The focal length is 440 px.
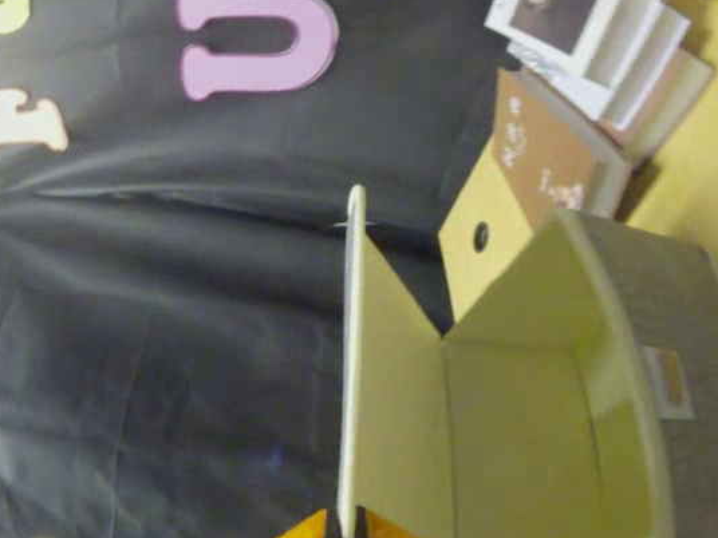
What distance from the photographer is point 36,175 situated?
0.983m

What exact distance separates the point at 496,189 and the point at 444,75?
0.315m

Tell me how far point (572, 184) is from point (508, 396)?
24.2cm

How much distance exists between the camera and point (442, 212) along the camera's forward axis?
1.085m

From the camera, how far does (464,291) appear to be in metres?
0.781

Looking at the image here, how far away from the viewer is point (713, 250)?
275 millimetres

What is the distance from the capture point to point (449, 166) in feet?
3.222

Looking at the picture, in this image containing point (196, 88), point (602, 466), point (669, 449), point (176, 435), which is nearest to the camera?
point (669, 449)

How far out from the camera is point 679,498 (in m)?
0.132

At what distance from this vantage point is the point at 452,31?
0.728 meters

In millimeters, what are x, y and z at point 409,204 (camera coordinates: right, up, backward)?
(123, 187, -1074)

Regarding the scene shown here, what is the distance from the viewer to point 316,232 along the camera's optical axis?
42.07 inches

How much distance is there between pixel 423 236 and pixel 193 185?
0.600 metres

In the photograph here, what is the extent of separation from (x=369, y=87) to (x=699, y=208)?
2.329 ft

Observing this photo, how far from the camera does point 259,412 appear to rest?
75.0cm

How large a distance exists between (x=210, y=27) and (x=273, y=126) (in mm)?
304

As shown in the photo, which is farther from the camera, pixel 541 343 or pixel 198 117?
pixel 198 117

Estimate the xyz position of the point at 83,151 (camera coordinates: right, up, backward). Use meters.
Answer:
(-0.692, 0.383, -0.941)

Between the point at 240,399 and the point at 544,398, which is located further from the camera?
the point at 240,399

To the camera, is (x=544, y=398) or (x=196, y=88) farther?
(x=196, y=88)

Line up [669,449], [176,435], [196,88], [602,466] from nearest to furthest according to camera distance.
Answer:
1. [669,449]
2. [602,466]
3. [176,435]
4. [196,88]

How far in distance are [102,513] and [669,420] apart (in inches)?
32.44

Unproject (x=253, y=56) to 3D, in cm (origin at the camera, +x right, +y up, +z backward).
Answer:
(-20.4, 50.8, -78.4)
